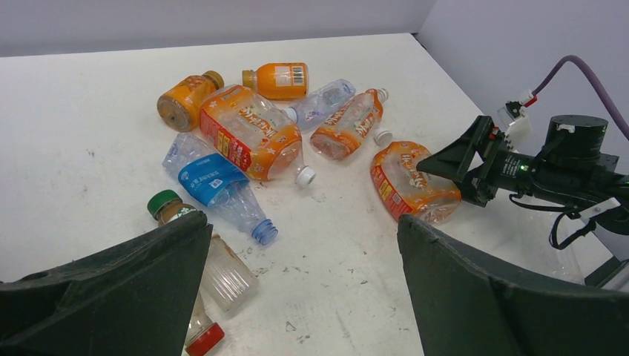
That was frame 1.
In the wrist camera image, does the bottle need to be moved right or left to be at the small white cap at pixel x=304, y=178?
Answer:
right
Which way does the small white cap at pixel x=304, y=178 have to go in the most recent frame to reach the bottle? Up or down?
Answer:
up
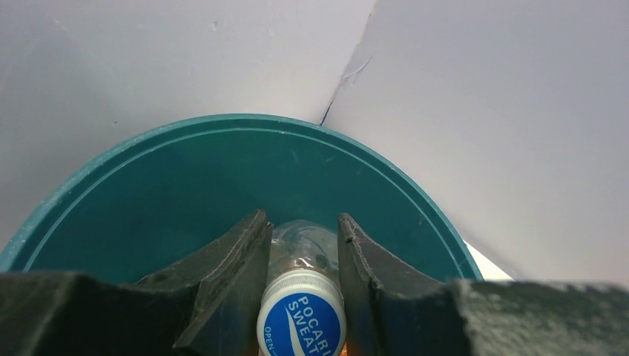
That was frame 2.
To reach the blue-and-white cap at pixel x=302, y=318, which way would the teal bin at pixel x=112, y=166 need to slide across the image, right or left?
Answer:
right
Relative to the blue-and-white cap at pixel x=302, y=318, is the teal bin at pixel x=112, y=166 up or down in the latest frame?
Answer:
up
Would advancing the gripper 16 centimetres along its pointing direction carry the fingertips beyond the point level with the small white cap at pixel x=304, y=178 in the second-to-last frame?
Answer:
no
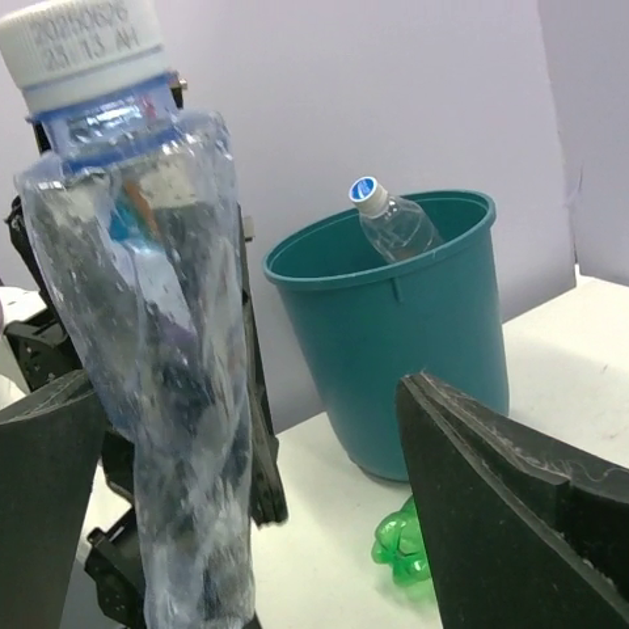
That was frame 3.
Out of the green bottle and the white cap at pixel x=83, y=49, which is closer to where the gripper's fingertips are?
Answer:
the white cap
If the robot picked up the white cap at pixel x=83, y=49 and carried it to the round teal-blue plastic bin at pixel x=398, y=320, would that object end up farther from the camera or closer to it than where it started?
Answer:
farther
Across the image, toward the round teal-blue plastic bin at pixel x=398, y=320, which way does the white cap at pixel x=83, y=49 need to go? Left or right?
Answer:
right
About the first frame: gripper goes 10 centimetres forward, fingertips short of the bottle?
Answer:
yes
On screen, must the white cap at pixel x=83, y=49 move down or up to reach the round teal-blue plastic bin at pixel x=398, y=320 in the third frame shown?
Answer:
down
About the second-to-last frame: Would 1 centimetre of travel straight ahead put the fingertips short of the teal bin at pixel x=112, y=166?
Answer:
yes
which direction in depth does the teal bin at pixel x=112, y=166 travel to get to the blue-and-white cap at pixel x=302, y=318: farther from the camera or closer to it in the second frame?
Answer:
closer
